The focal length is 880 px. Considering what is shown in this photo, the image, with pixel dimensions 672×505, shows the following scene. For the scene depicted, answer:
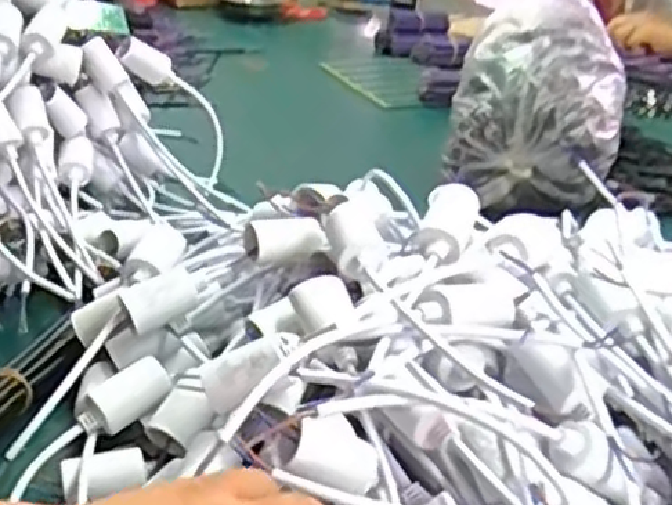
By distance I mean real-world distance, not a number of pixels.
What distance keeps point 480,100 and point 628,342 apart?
1.290ft

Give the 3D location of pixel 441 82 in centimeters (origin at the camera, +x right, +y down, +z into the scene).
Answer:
(13.9, -22.6, 118.7)

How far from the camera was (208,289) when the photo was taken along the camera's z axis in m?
0.551

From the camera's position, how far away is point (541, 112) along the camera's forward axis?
0.825m

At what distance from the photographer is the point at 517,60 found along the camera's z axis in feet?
2.782

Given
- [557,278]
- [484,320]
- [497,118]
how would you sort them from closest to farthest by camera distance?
[484,320]
[557,278]
[497,118]

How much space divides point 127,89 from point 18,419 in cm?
34.9

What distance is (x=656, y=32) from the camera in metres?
1.451

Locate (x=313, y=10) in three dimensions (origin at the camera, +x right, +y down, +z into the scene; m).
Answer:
(-0.044, -0.457, 1.664)

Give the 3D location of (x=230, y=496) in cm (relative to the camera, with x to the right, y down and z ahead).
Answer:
(-4.2, 9.6, 34.8)

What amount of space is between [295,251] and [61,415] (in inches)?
6.63

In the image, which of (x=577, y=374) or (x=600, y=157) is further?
(x=600, y=157)

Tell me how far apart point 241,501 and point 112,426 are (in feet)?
0.534

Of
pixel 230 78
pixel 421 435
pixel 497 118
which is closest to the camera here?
pixel 421 435

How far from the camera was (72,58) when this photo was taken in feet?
2.426

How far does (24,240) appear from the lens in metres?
0.644

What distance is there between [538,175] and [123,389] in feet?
1.627

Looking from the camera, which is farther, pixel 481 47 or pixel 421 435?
pixel 481 47

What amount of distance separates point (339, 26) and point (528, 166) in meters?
0.887

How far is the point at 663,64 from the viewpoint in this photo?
4.680 ft

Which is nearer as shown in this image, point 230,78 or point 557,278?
point 557,278

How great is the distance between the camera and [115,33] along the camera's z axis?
768 millimetres

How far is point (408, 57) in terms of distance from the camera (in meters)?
1.381
